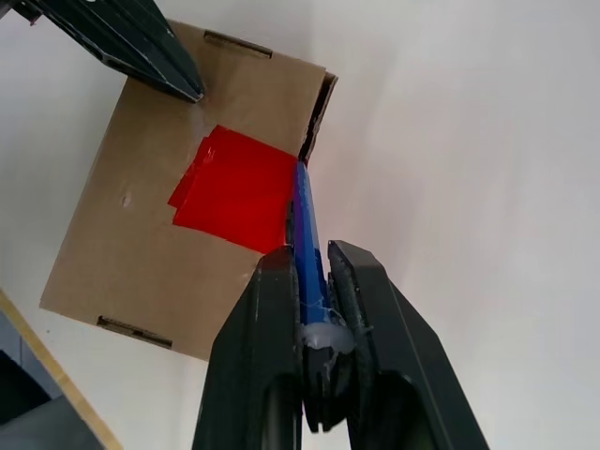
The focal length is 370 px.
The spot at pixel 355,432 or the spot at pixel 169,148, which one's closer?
spot at pixel 355,432
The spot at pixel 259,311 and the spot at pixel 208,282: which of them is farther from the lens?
spot at pixel 208,282
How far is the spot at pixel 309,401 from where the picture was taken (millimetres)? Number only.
61
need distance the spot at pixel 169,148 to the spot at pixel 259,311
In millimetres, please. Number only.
84
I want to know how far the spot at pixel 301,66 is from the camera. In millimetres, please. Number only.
134
